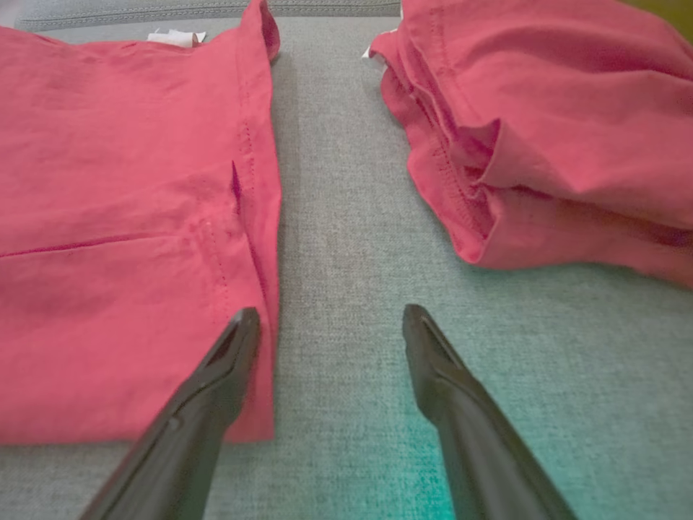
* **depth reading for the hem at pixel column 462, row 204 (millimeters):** 139
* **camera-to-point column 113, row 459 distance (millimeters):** 89
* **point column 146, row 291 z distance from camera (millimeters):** 113
